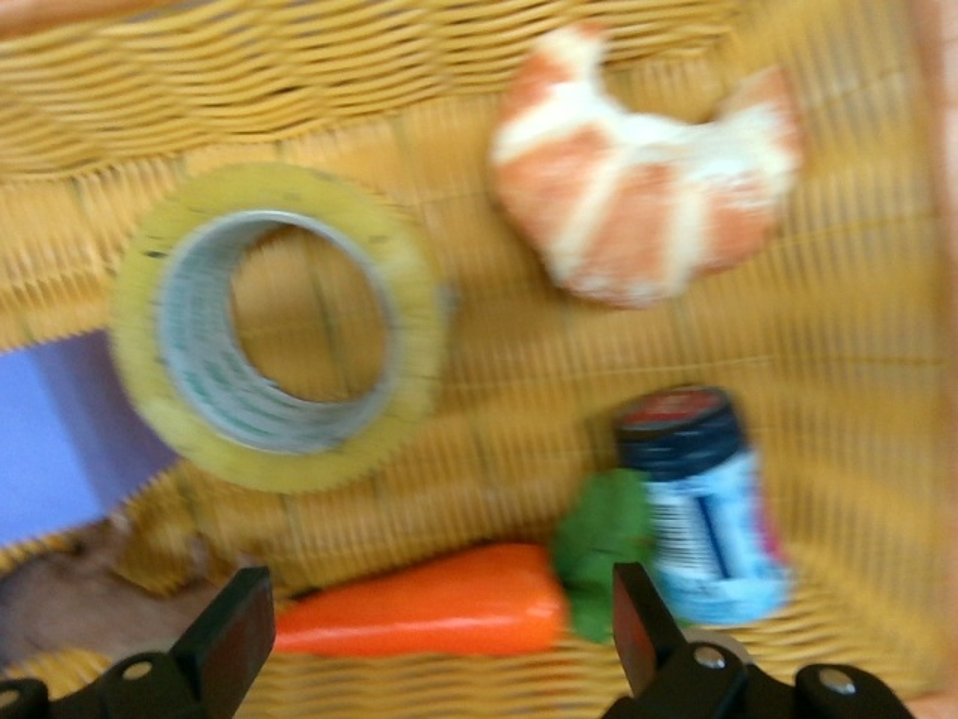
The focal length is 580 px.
Q: How far the fingers are from the tape roll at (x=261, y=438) (inches)? No need to be exact. Say it as you would aloud.
A: Four inches.
Q: How far the fingers are from the small blue-labelled jar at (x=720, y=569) (inches)? No need to be exact. Say it as you would aloud.
A: Four inches.
Q: How far the fingers are from the basket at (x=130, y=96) (inches)? No need to be exact. Say it as you would aloud.
A: Seven inches.
